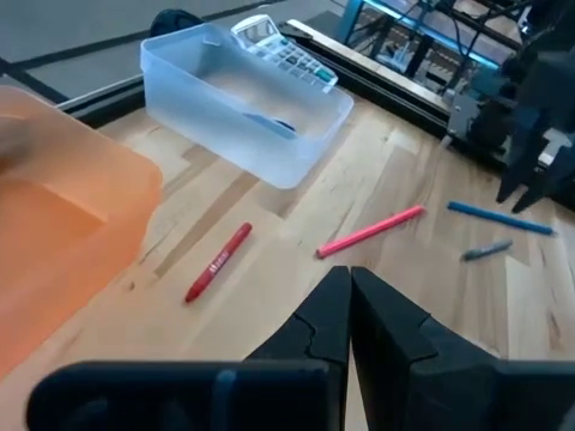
closer to camera (the point at (518,328) vs the point at (215,74)) = point at (518,328)
which farther the point at (365,183) or the point at (433,406) = point at (365,183)
the point at (412,216)-the point at (0,207) closer to camera = point at (0,207)
the point at (326,165) camera distance (metres) = 0.424
straight-line distance the point at (365,183) to the point at (433,406) (metres) = 0.384
3D distance between the point at (215,74) and the point at (412,216) (metres) = 0.282
distance the point at (326,165) to the point at (518,328) (metres) = 0.246
